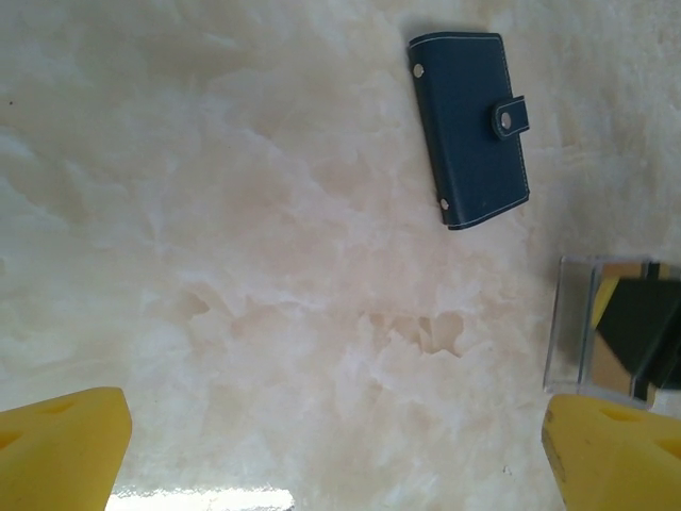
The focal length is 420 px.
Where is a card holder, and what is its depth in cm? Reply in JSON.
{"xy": [468, 128], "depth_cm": 23.5}
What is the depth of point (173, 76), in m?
0.161
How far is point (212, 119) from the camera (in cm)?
17.0
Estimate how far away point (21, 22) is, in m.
0.134
